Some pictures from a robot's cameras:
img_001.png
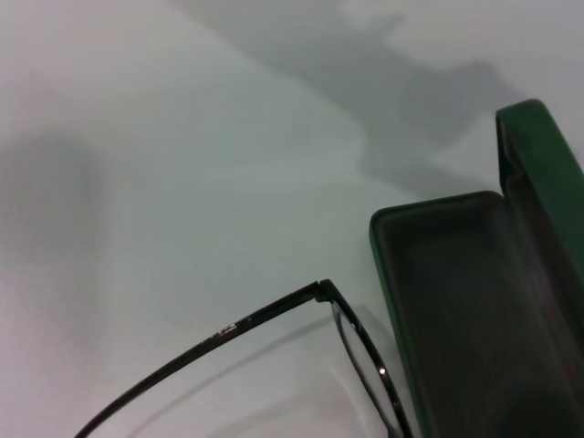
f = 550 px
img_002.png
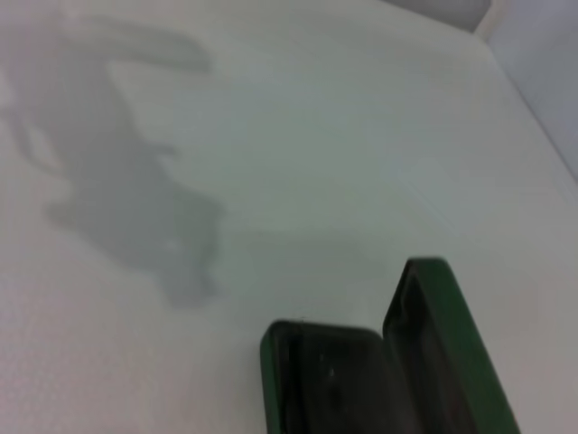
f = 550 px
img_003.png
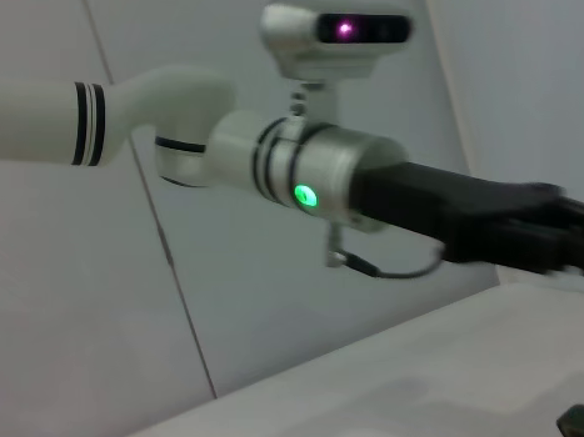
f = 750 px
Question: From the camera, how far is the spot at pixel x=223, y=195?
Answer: About 89.8 centimetres.

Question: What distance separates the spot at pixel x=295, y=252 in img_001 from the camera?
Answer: I'd say 25.5 centimetres.

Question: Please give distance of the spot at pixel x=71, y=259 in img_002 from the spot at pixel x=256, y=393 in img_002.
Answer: roughly 9.9 centimetres

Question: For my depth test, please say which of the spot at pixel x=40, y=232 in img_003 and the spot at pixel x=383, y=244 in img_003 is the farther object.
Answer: The spot at pixel x=383, y=244 in img_003.

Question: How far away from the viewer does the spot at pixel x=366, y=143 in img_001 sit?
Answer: The depth is 27.9 centimetres.

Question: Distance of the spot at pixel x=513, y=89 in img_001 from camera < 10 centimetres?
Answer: No

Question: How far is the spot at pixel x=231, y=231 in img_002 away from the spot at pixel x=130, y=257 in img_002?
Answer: Just about 5.5 centimetres.

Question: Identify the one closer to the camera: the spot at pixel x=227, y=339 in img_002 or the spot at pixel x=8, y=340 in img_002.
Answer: It's the spot at pixel x=8, y=340 in img_002.

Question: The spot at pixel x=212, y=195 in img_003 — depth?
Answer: It's 89.4 centimetres away.

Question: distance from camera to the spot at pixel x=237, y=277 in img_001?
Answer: It's roughly 25.0 centimetres from the lens.

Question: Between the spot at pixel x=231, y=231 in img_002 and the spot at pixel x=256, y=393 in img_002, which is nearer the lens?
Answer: The spot at pixel x=256, y=393 in img_002 is closest.

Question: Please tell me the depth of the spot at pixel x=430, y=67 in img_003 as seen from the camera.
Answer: 97.9 centimetres, roughly.

